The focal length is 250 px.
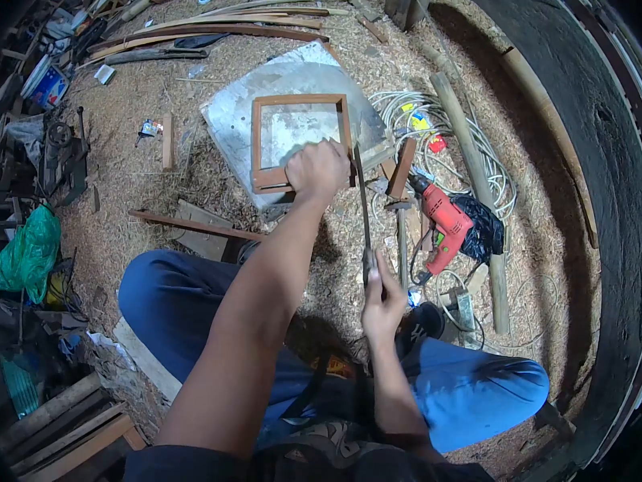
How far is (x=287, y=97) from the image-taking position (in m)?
0.426

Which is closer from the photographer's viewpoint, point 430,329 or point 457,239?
point 457,239

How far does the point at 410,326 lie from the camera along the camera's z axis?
645mm

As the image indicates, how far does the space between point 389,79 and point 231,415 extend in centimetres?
83.6

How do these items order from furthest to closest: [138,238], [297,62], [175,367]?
[138,238]
[297,62]
[175,367]

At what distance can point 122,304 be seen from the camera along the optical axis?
0.784 ft

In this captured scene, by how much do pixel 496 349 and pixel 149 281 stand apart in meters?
0.977

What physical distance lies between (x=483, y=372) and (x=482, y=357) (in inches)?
2.92

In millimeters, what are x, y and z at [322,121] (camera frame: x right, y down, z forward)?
(3, -239, 452)

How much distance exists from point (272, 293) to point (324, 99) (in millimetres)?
379

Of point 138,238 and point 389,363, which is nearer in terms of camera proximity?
point 389,363

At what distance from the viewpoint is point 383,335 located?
35.4 cm

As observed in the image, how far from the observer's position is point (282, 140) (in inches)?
18.03

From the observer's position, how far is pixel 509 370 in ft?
1.013

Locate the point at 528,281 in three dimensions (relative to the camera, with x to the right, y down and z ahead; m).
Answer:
(0.686, 0.127, 0.595)

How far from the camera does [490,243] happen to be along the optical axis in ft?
1.805

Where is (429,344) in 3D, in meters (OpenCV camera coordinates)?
(0.288, 0.271, 0.565)

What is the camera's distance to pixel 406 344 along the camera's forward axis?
1.988 feet

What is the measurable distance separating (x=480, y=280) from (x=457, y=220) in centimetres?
22.6

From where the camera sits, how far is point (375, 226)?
64.1cm

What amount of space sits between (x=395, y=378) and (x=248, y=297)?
280mm

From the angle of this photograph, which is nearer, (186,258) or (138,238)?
(186,258)

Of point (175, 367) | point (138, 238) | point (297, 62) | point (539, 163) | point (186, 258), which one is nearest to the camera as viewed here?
point (175, 367)
